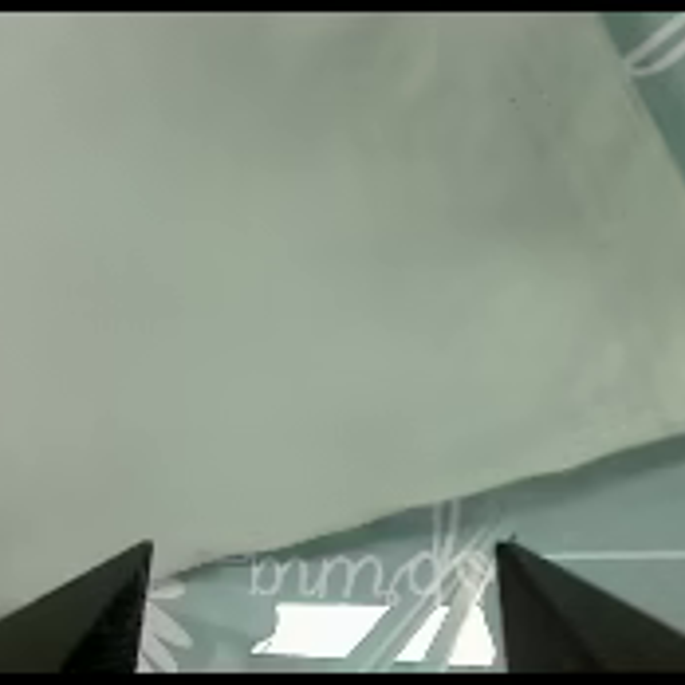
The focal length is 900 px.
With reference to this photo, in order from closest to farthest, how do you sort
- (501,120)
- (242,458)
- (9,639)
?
(9,639)
(501,120)
(242,458)

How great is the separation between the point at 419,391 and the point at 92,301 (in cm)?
12.4

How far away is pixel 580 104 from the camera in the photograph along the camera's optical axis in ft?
0.673

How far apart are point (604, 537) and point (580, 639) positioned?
0.093m

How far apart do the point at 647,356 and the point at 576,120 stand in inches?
2.28

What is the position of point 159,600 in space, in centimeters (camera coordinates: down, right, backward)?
(10.0, -7.1, -34.4)

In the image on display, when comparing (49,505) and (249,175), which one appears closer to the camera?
(249,175)

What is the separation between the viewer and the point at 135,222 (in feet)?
0.940

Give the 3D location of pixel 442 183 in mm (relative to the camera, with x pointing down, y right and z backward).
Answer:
(-40, 25, -228)

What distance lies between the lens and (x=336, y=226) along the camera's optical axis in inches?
9.86

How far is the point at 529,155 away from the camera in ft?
0.705

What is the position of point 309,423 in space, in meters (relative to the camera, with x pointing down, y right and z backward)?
(0.025, -0.010, -0.278)

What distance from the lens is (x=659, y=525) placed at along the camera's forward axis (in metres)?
0.228

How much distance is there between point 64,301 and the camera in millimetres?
318

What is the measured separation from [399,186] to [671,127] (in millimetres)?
67

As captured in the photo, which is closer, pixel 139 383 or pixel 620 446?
pixel 620 446

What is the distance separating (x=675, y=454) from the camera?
22.1 centimetres

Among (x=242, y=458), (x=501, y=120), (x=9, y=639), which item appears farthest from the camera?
(x=242, y=458)

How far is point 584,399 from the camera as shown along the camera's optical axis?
0.756 ft

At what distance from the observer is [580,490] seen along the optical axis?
0.778ft

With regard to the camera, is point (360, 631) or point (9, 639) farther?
point (360, 631)

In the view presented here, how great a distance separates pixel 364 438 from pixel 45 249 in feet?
0.438

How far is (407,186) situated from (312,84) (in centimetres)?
3.6
